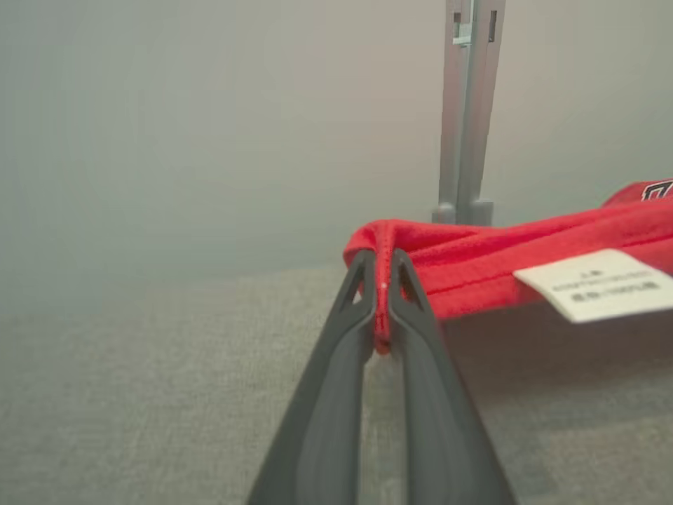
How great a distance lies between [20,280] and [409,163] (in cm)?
62.3

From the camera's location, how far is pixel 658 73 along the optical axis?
0.41m

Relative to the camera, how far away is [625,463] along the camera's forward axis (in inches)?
4.93

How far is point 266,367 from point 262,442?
44mm

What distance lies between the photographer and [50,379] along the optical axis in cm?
21.4

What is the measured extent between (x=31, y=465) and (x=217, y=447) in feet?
0.30

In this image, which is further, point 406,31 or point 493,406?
point 406,31

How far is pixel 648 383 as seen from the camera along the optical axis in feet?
0.49

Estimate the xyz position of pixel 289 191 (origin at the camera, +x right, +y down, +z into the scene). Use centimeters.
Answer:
(-6.7, -8.8, 50.4)

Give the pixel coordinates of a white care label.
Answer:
(606, 284)

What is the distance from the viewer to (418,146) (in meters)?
0.47

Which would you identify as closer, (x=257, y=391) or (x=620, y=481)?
(x=620, y=481)

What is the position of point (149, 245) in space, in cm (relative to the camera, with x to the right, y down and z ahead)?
(-28.5, -1.2, 55.0)

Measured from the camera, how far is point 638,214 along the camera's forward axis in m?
0.13

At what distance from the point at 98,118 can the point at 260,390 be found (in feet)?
1.43

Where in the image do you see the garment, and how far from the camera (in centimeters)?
(552, 246), 12.6 centimeters

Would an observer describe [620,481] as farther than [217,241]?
No

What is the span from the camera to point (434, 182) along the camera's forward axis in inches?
19.77

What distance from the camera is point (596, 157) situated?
48.4 centimetres
